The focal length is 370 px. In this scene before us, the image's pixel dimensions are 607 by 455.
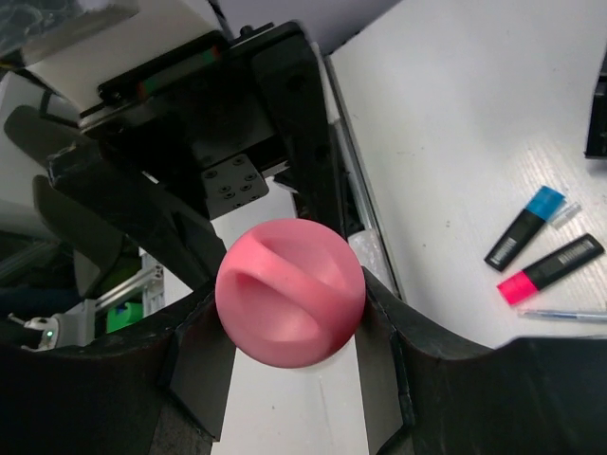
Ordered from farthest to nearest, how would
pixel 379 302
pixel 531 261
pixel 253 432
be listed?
pixel 253 432 > pixel 531 261 > pixel 379 302

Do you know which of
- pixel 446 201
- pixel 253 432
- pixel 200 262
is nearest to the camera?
pixel 200 262

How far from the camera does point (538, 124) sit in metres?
0.435

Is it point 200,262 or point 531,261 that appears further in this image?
point 531,261

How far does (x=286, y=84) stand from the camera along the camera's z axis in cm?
12.8

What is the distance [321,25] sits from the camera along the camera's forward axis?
0.666 metres

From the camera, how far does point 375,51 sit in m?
0.616

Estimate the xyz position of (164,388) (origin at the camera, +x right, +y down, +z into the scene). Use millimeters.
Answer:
(-28, 31, 71)

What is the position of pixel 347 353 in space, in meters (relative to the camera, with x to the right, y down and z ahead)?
(0.049, 0.175, 0.508)

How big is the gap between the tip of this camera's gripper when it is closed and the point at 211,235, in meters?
0.064

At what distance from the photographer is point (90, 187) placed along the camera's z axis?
130 millimetres

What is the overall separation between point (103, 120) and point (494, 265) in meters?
0.409

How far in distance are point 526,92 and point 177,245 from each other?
0.467 m

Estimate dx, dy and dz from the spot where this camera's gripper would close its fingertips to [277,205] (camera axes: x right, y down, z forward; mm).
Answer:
(-55, -54, 514)

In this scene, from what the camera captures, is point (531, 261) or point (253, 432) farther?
point (253, 432)

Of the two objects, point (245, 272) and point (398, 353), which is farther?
point (245, 272)

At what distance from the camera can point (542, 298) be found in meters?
0.391

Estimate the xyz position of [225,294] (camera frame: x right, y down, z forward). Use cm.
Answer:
(-2.6, 2.1, 11.0)

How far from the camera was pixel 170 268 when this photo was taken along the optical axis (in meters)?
0.163

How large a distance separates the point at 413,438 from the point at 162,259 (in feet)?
0.410

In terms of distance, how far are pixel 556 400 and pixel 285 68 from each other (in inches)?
4.60

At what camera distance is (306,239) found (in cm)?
10.5

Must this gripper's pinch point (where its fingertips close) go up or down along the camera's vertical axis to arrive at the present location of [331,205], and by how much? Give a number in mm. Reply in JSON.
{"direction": "up", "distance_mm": 28}

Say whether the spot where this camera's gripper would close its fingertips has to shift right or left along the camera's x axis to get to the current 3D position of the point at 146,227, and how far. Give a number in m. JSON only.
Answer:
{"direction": "left", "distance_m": 0.060}

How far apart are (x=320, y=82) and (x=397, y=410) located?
105mm

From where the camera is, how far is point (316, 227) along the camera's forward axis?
108 millimetres

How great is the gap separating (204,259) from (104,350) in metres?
0.105
